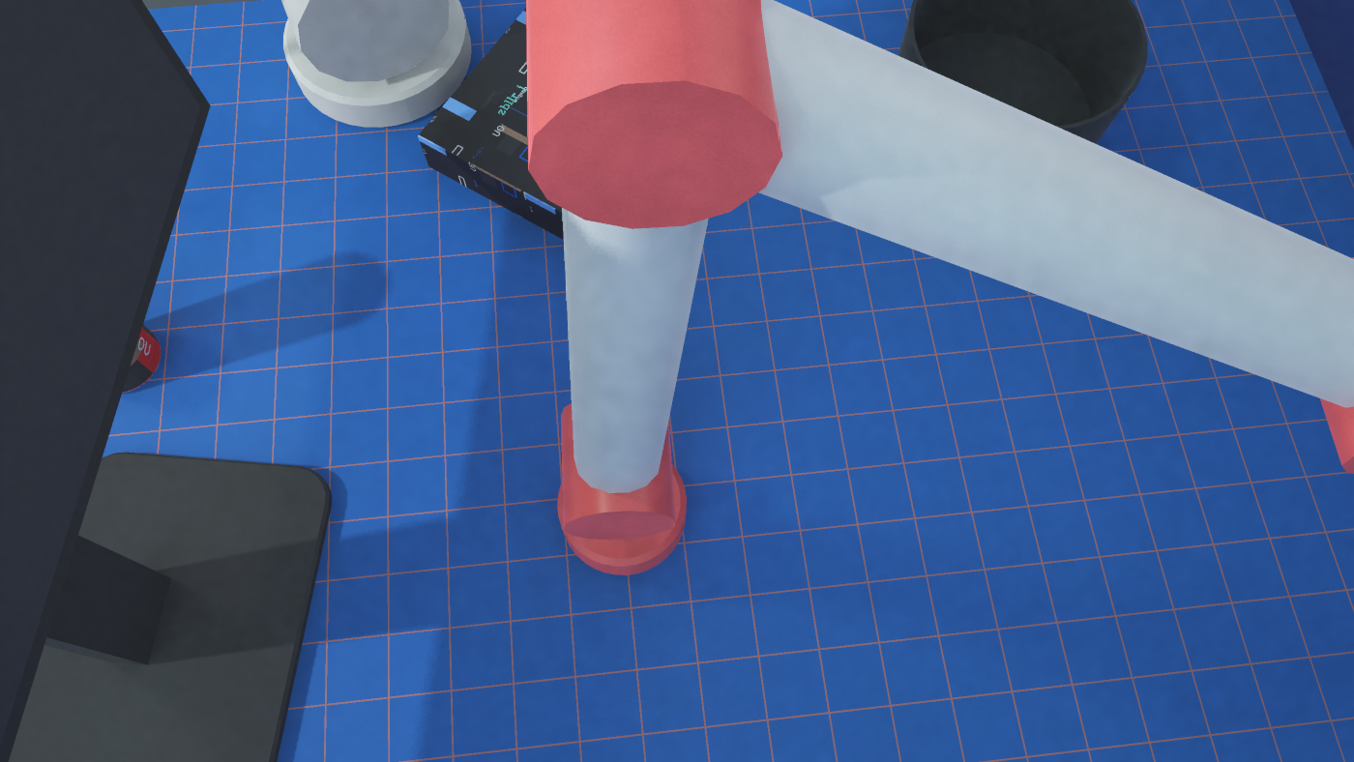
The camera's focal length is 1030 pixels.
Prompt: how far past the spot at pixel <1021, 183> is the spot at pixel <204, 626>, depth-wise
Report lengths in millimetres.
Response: 368 mm behind.

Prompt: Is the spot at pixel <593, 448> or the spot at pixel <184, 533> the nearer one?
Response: Pretty sure it's the spot at pixel <593, 448>.

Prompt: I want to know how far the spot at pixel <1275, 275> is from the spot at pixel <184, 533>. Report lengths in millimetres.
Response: Looks like 639 mm.

